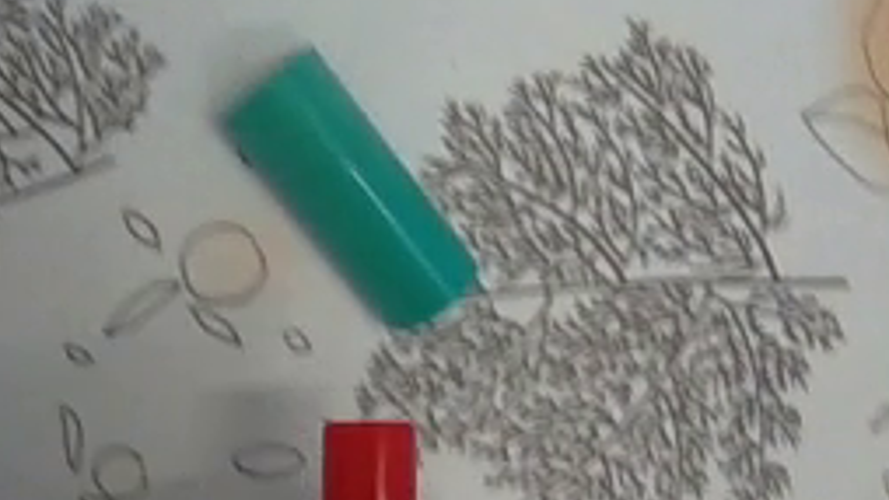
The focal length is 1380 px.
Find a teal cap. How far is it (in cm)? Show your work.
Pixel: (306, 131)
Edges: (264, 82), (441, 313)
Size in pixels = √((441 − 264)² + (313 − 82)²) = 291 px
True size ≈ 3.0 cm
Distance from the camera = focal length × true size / size in pixels = 1380 × 3.0 / 291 = 14.2 cm
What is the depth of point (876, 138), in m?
0.165
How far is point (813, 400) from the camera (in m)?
0.169
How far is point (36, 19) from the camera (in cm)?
14.2
